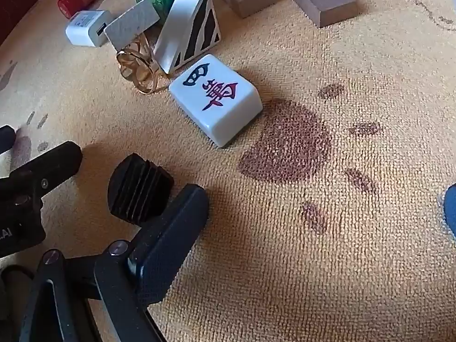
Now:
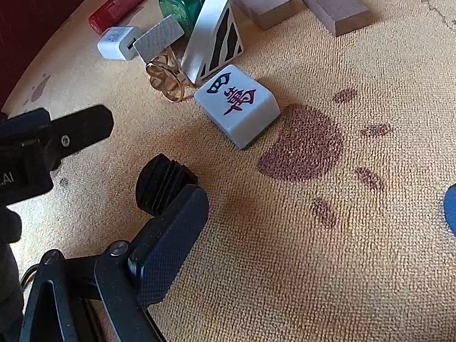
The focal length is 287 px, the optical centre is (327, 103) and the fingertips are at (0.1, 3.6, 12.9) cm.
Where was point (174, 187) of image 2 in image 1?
[150, 191]
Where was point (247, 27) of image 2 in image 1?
[225, 14]
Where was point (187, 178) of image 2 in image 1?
[164, 180]
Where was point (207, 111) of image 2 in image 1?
[183, 104]
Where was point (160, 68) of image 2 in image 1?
[132, 56]
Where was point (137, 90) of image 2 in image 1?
[106, 80]
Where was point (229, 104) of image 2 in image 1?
[208, 98]
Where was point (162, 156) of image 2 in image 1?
[135, 155]
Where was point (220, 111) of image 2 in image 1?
[198, 105]
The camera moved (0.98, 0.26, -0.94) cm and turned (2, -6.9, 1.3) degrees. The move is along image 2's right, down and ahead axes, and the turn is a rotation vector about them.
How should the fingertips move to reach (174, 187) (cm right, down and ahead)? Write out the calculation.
Match in image 1: (150, 191)
Lens distortion: too large to triangulate
Depth: about 11.3 cm
Right of the camera: about -6.9 cm
Down from the camera: about 3.8 cm
From the fingertips = (right, down, depth) - fingertips = (-6.9, 3.8, 11.3) - (0.1, 3.6, 12.9) = (-7.0, 0.2, -1.6) cm
Between the fingers? no
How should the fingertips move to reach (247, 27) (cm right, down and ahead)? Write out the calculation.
Match in image 1: (225, 14)
Lens distortion: too large to triangulate
Depth: about 20.9 cm
Right of the camera: about -6.1 cm
Down from the camera: about -5.9 cm
From the fingertips = (right, down, depth) - fingertips = (-6.1, -5.9, 20.9) - (0.1, 3.6, 12.9) = (-6.2, -9.5, 8.0) cm
Between the fingers? no
